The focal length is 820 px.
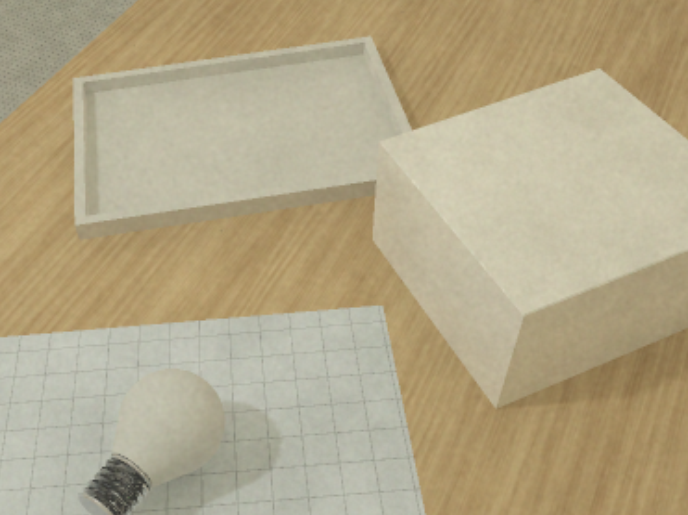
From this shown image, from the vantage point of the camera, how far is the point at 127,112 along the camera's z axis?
0.62 meters

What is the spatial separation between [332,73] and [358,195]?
14.0 cm

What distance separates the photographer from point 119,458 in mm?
383

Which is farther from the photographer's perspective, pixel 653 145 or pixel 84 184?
pixel 84 184

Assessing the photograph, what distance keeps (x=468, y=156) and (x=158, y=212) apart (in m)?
0.20

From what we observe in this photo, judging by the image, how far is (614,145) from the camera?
1.560 feet

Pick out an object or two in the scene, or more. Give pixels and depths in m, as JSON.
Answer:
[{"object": "tray", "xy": [230, 136], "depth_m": 0.602}, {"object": "box", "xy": [560, 230], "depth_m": 0.430}, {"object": "bulb", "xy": [156, 441], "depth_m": 0.383}]

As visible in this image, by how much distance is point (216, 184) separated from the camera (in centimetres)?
56.7

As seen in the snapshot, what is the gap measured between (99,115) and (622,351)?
404 mm

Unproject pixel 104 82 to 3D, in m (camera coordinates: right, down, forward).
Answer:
(-0.187, -0.138, 0.633)

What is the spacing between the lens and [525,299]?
1.310 ft

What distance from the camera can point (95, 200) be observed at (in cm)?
55.5

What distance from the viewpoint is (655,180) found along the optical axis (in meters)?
0.46

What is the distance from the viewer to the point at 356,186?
1.824ft

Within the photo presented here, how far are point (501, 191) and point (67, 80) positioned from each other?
1.261 feet

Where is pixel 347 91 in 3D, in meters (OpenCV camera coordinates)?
(0.002, -0.127, 0.639)
